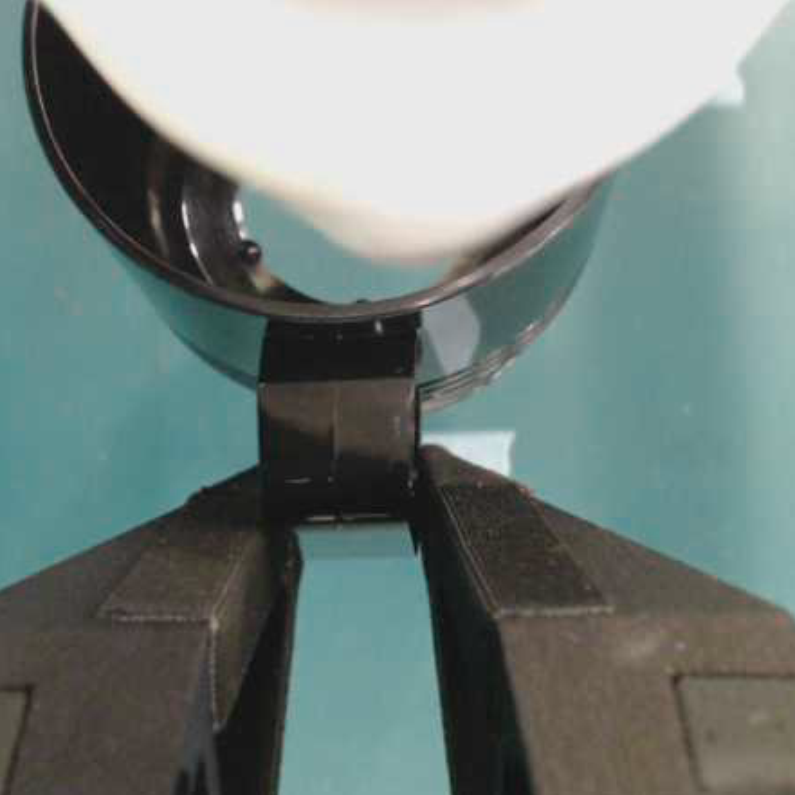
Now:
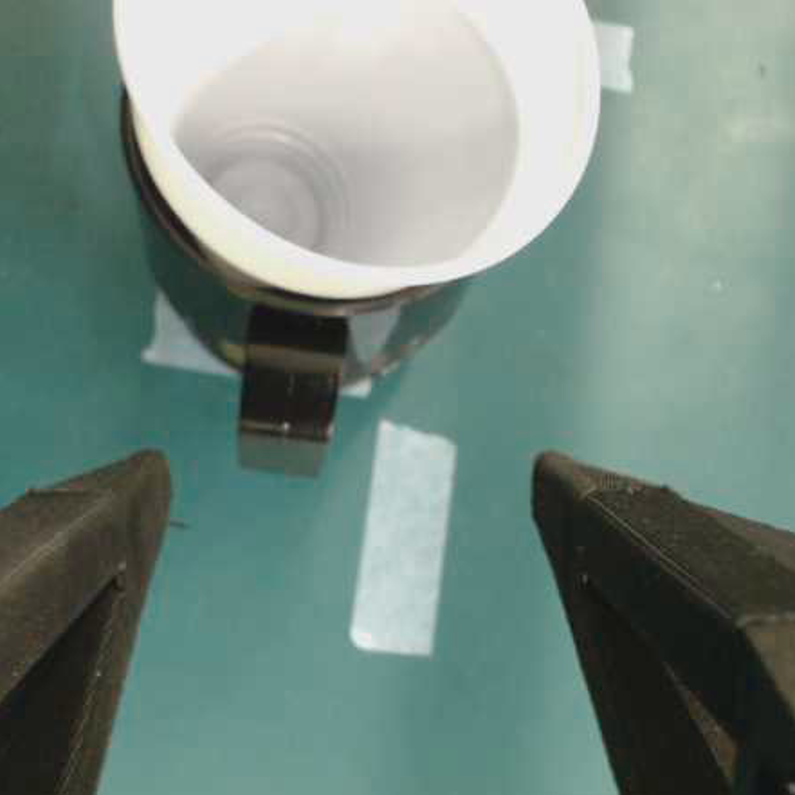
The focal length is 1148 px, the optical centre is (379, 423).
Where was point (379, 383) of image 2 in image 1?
hidden
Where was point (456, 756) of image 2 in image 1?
out of view
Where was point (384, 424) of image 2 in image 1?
hidden
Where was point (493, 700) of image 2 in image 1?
out of view
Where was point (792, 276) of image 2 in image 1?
out of view
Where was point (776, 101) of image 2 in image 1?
out of view
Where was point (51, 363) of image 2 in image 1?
hidden
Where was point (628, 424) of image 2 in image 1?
out of view
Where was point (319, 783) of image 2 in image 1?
out of view
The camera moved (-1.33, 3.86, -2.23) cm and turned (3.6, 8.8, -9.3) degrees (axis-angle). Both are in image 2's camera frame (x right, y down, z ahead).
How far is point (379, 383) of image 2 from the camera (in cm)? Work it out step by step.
Same point in image 1: hidden, so can't triangulate
Estimated depth ≈ 26.2 cm
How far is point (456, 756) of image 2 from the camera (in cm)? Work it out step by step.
Same point in image 1: out of view, so can't triangulate
Estimated depth ≈ 24.6 cm
